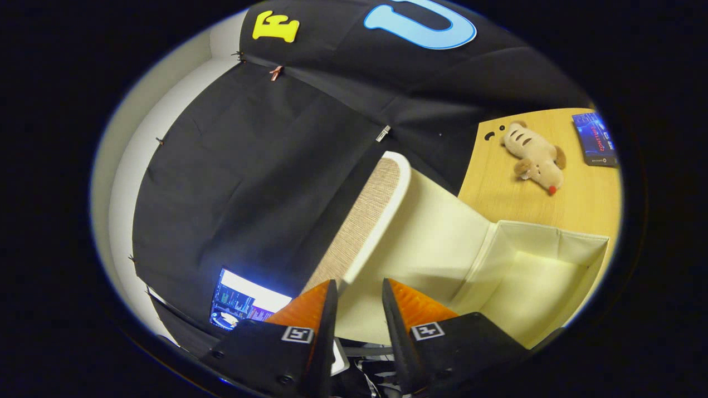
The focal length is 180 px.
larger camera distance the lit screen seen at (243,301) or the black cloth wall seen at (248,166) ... black cloth wall
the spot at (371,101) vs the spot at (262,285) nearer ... spot at (262,285)
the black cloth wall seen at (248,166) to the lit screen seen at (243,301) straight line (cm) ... 70.9
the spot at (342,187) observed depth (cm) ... 83.0
